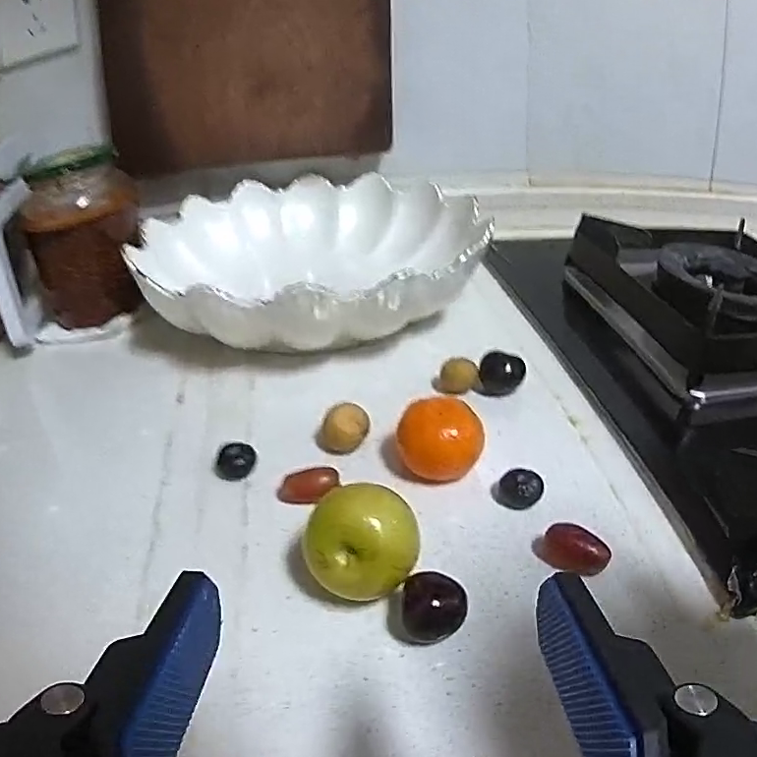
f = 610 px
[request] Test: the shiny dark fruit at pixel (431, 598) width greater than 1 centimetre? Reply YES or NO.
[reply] YES
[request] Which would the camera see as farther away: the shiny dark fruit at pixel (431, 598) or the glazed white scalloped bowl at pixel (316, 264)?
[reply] the glazed white scalloped bowl
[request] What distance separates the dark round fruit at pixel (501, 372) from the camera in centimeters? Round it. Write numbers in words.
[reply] thirty-six centimetres
